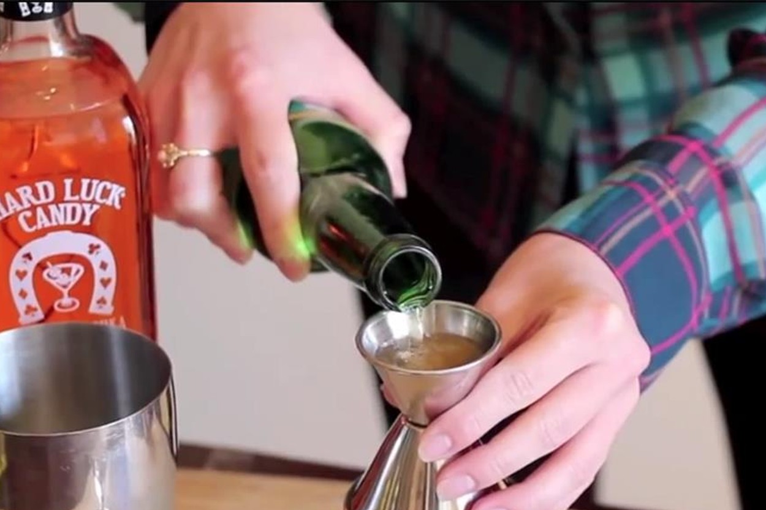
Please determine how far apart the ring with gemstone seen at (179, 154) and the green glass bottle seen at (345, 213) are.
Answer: 7.8 cm.
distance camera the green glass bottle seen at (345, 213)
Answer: 67.9 cm.
